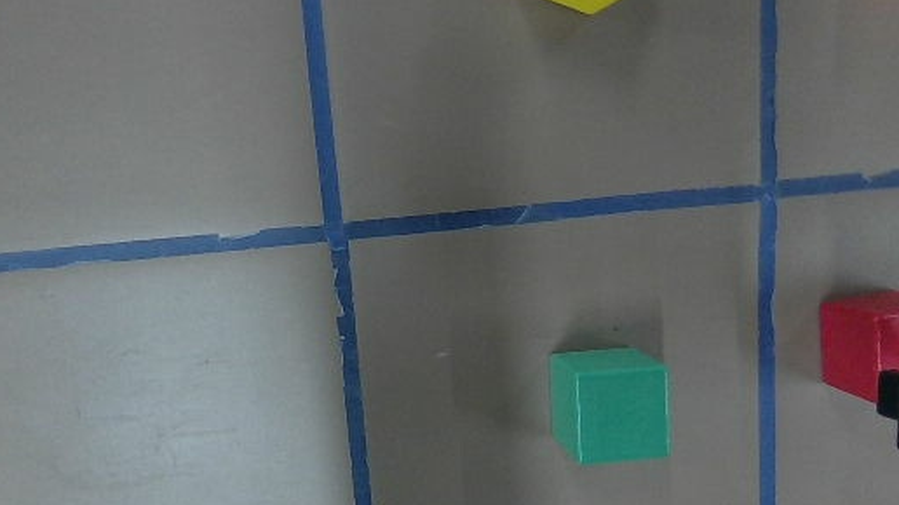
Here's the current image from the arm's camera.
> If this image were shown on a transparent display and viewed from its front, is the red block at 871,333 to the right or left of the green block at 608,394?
right
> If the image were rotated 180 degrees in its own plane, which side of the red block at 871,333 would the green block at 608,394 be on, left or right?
right
